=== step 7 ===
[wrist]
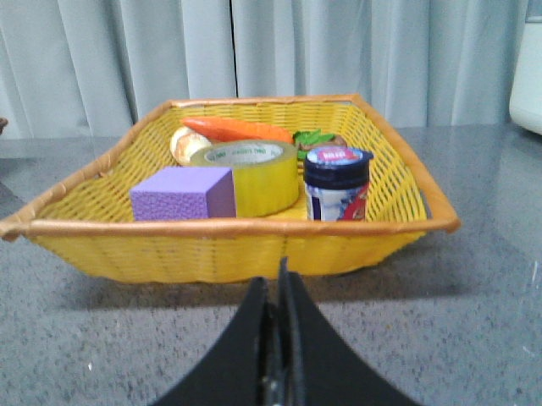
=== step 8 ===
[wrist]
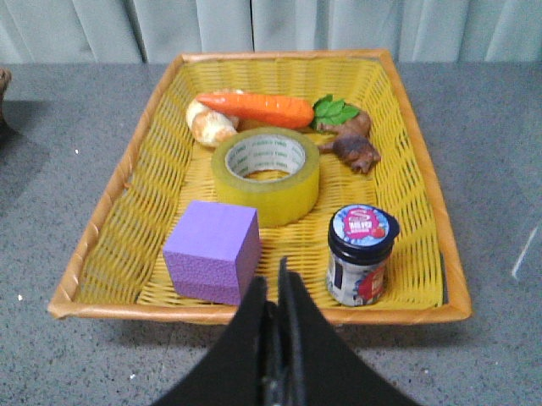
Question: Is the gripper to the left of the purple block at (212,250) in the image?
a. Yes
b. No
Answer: b.

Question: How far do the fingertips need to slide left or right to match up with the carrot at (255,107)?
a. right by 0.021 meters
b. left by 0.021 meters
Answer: b.

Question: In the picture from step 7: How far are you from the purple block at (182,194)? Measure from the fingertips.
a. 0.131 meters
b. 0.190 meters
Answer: b.

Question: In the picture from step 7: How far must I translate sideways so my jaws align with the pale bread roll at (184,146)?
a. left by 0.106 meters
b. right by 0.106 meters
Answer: a.

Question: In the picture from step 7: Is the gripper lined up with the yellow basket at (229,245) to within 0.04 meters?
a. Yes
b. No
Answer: b.

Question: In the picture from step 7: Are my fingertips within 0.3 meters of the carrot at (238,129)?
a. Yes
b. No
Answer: b.

